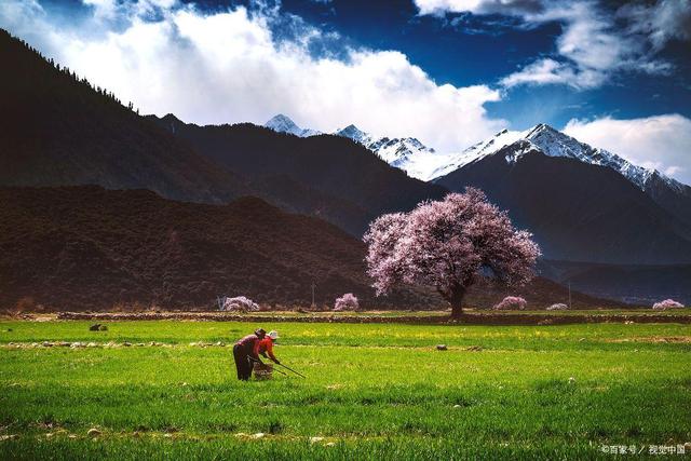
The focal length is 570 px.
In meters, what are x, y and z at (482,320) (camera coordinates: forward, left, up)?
(65.44, -15.72, -10.32)

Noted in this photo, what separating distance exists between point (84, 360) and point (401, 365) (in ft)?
46.7

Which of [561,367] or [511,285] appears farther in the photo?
[511,285]

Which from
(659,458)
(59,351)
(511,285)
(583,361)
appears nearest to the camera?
(659,458)

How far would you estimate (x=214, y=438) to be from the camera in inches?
442

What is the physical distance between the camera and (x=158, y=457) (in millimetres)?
9430

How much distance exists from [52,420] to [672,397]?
606 inches

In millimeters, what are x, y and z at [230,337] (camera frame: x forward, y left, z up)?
(42750, 8647, -8038)

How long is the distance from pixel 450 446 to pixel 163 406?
7.63m

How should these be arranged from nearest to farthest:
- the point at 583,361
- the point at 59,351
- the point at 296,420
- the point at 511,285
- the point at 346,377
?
the point at 296,420 < the point at 346,377 < the point at 583,361 < the point at 59,351 < the point at 511,285

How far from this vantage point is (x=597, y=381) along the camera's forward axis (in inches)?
725

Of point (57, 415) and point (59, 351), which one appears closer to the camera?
point (57, 415)

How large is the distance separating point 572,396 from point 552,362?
35.3ft

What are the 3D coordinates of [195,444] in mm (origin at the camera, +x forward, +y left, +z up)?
(10406, 2737, -3913)

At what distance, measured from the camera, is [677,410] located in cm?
1323

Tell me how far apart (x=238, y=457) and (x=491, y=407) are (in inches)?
274

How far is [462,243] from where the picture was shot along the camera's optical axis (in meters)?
70.3

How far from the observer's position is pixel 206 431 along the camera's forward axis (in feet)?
39.2

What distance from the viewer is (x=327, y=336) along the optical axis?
43781mm

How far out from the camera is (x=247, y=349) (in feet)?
63.4

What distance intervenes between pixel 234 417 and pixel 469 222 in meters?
61.6

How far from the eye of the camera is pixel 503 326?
57.3 meters

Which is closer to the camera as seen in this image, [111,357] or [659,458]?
[659,458]
